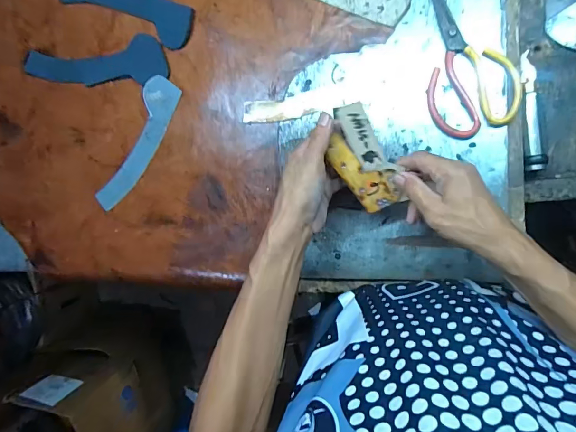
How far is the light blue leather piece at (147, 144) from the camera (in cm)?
52.4
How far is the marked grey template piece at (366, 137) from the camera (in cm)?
39.7
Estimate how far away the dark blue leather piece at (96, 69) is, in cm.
52.2
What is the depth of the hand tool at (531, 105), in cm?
44.2
